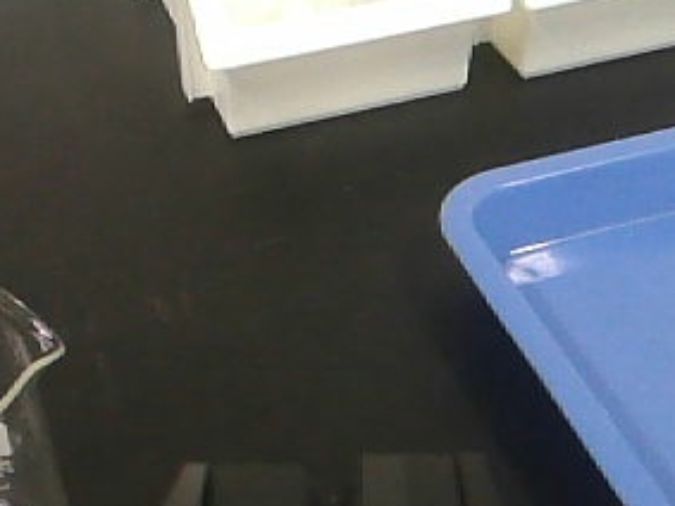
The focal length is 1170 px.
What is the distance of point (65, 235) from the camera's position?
534 mm

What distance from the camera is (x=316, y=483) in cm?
41.7

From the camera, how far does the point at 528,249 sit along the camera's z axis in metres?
0.51

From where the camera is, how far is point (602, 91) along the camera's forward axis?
2.005 feet

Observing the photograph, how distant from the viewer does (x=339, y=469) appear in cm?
42.1

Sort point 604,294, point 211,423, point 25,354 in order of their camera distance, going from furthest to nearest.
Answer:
point 604,294 > point 211,423 > point 25,354

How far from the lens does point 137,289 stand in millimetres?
503

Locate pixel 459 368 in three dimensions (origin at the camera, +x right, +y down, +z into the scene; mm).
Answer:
(48, 45, 457)

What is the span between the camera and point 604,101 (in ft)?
1.98

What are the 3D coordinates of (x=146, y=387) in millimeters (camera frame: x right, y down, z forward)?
(-74, 53, 456)

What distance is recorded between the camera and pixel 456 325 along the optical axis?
477mm

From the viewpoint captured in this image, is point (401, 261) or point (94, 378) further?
point (401, 261)

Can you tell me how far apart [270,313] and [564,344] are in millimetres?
120

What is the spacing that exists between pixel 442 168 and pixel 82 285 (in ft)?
0.59

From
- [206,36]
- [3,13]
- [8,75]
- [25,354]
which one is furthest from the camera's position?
[3,13]

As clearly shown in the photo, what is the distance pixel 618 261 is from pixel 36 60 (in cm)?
35.0

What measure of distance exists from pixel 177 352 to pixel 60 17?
0.31 meters

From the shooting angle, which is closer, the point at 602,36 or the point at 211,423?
the point at 211,423

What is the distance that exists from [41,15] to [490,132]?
0.959ft

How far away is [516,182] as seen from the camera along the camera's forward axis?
1.628 ft

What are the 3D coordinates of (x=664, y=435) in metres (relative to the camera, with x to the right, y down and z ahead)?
(0.118, 0.066, 0.424)

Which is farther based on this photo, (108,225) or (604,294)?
(108,225)

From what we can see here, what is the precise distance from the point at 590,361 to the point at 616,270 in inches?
2.26
